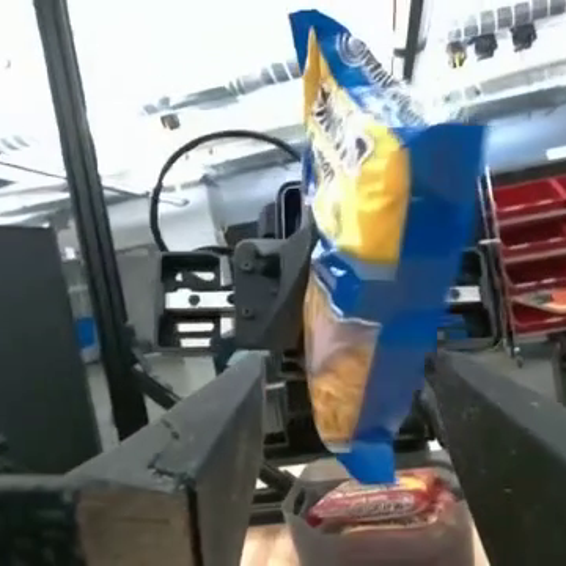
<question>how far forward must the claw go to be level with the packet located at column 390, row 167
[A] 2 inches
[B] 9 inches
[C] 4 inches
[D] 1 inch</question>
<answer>[D]</answer>
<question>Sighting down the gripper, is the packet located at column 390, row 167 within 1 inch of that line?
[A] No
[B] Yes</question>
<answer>[A]</answer>
